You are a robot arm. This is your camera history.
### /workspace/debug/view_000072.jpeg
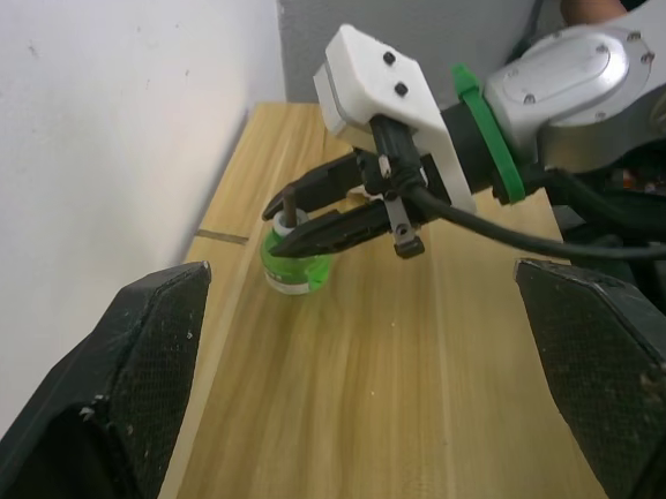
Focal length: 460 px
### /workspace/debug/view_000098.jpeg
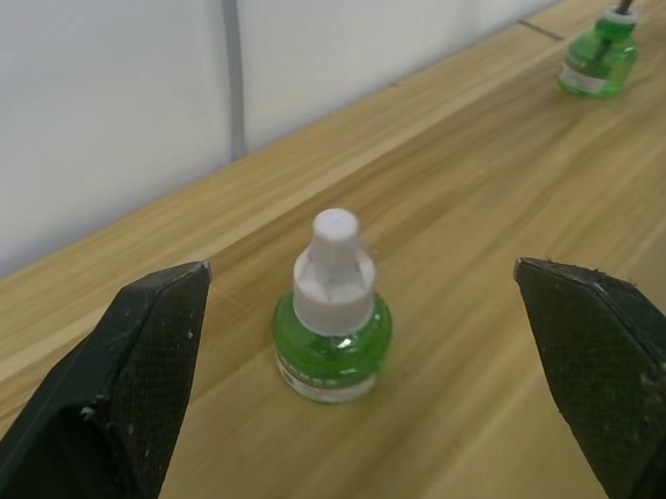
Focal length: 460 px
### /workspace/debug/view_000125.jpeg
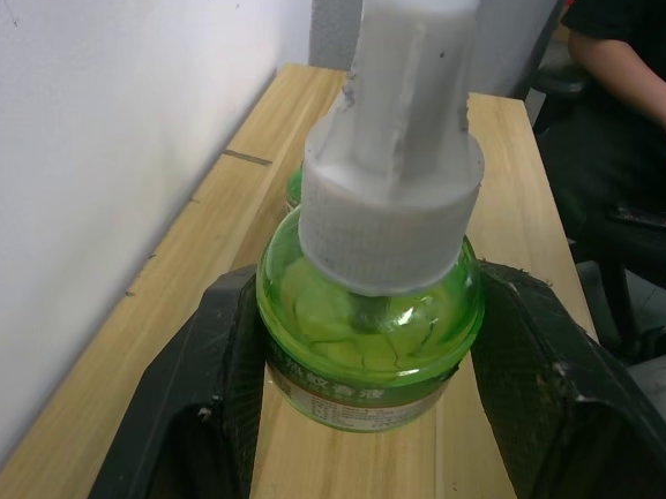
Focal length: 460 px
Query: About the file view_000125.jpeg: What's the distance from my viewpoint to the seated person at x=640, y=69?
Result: Estimated at 0.807 metres.
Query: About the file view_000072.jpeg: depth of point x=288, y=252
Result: The camera is 0.271 metres from point x=288, y=252.
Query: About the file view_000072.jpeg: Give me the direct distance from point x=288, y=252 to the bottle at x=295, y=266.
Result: ~0.026 metres
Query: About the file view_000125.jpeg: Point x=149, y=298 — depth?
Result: Estimated at 0.268 metres.
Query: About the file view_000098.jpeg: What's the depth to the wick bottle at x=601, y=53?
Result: Around 0.308 metres.
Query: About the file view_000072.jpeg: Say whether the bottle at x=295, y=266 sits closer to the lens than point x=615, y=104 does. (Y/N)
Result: N.
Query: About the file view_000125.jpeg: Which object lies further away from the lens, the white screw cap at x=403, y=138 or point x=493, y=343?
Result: It would be point x=493, y=343.
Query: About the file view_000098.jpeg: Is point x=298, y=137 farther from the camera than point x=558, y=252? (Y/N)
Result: Y.
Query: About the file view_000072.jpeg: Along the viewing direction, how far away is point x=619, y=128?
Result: The depth is 0.205 metres.
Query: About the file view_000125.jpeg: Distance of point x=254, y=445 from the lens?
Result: Around 0.072 metres.
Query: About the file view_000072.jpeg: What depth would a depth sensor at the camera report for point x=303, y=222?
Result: Depth: 0.270 metres.
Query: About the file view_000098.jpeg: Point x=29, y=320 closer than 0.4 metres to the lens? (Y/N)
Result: Y.
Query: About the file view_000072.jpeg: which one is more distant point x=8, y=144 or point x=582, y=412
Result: Point x=8, y=144, it's more distant.
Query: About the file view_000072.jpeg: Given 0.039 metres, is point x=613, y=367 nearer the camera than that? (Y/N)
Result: N.
